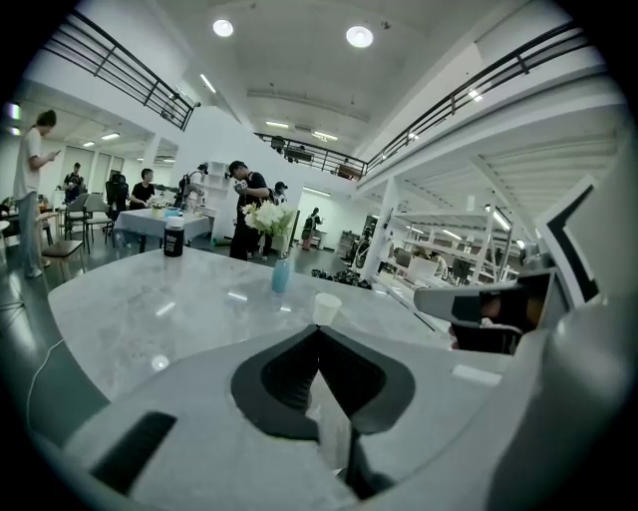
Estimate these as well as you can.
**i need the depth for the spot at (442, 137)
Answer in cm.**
144.3

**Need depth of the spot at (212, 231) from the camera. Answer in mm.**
2965

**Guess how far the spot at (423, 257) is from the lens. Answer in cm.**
181.0

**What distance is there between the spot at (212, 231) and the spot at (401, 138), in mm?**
5458

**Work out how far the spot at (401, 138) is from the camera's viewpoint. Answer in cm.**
334.7

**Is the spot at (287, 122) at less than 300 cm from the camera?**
no

